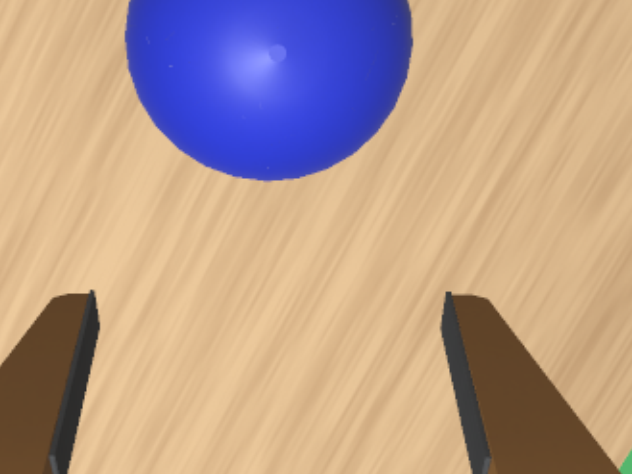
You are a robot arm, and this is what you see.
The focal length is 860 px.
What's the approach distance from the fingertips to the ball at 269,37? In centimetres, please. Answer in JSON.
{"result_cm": 7.7}
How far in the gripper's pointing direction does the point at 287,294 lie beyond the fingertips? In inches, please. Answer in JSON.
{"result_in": 4.2}
